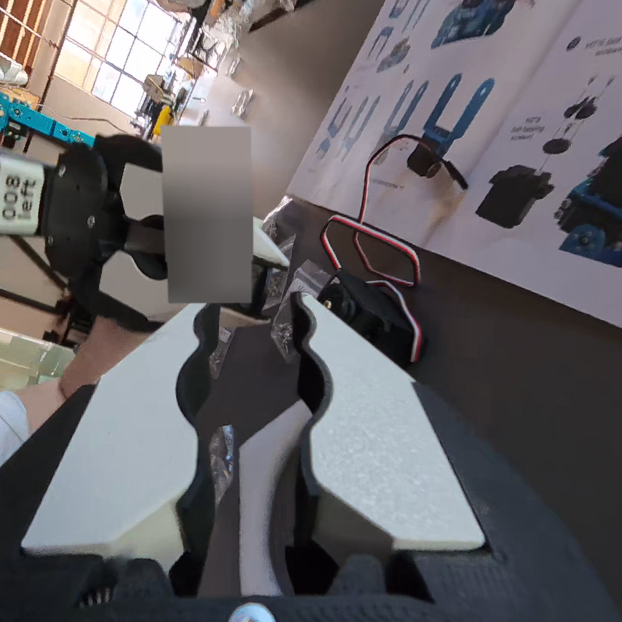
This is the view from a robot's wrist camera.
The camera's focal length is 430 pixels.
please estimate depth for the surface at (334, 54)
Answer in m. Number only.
0.424

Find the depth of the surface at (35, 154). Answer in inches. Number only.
88.2

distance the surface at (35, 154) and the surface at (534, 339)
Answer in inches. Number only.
109.1

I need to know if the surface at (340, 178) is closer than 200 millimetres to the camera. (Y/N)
N.

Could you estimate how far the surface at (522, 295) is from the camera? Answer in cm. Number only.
17.1

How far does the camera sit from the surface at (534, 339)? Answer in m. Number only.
0.161

